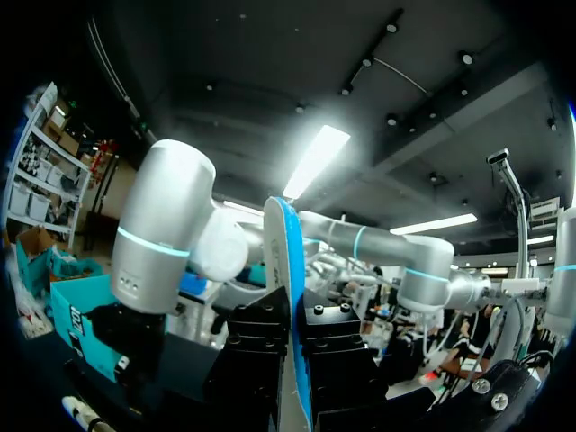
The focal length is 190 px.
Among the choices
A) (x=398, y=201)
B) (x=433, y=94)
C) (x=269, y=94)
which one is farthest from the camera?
(x=398, y=201)

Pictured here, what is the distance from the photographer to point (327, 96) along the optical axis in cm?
174.6

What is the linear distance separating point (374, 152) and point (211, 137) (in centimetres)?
261.7

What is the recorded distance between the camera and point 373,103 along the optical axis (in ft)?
5.32

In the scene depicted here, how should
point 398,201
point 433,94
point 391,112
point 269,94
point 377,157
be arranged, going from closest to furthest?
point 433,94 → point 391,112 → point 269,94 → point 377,157 → point 398,201

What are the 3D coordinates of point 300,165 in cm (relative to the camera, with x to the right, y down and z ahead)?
(7.0, -60.9, 200.8)

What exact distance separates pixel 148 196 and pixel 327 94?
2.13 m

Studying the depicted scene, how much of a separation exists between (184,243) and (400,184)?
2962mm

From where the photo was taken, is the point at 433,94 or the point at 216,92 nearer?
the point at 433,94

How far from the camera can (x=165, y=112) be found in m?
2.29

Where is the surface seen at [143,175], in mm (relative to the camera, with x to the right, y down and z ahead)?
(-156, -48, 148)

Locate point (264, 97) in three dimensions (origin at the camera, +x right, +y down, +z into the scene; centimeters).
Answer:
(-35.8, -150.1, 194.3)

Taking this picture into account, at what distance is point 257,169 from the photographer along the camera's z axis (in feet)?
11.51

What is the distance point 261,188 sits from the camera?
4191 millimetres

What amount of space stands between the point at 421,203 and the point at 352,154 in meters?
1.66

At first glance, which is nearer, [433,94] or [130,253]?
[130,253]

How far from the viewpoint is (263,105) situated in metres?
2.07

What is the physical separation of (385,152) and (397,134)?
0.31 m

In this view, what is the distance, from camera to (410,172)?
2.48 metres

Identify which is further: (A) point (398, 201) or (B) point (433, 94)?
(A) point (398, 201)

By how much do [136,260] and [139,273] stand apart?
0.043 ft

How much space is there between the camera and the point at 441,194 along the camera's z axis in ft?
8.40

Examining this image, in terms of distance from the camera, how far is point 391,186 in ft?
8.88
